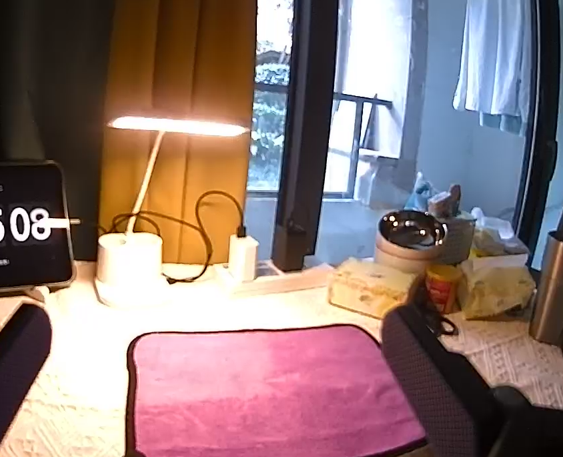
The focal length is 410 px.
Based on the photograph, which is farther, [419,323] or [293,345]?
[293,345]

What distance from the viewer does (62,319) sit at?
0.444 meters

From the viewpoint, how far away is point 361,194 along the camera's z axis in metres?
2.523

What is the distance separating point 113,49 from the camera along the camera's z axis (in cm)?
51.0

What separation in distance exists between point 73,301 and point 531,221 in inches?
50.54

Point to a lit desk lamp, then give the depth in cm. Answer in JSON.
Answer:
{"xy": [129, 258], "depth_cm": 53.9}

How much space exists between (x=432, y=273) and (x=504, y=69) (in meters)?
1.624

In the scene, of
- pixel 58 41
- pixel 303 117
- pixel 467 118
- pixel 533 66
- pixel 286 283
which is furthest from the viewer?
pixel 467 118

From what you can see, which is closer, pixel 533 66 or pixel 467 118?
pixel 533 66

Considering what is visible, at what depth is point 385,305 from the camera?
1.826ft

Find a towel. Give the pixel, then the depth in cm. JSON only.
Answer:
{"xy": [269, 398], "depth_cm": 37.8}

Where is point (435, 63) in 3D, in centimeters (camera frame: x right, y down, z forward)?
(100.9, -100.3, 231.4)

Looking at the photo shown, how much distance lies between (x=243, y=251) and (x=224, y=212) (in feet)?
0.275

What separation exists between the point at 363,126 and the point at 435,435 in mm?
2663

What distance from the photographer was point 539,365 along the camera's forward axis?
44.7 centimetres

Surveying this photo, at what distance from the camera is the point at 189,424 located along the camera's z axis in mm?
326

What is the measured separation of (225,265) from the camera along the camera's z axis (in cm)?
64.5

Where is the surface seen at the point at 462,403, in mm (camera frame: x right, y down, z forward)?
(38, 36, 73)

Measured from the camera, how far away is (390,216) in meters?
0.696
